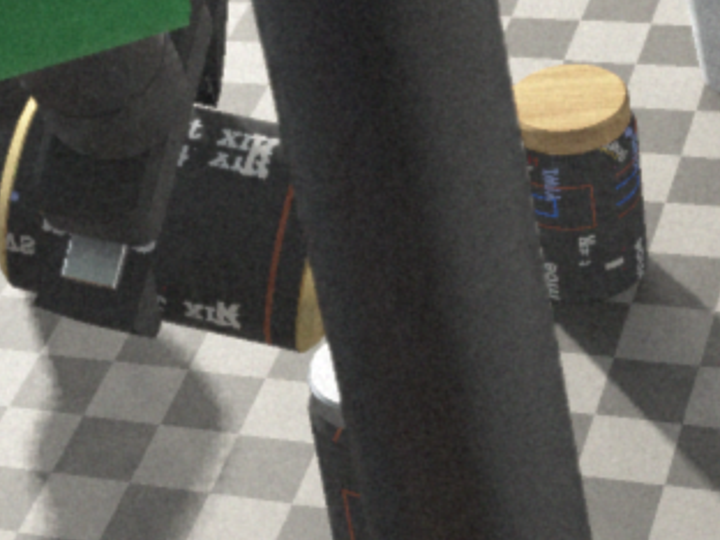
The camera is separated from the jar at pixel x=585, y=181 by 1.22 m.
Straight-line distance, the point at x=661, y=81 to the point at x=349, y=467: 0.43 m.
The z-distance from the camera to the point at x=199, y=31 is 0.71 m.
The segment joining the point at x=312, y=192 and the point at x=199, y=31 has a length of 0.29 m.
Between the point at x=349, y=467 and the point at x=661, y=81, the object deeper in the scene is the point at x=661, y=81.
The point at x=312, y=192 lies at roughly 0.43 m from the camera.
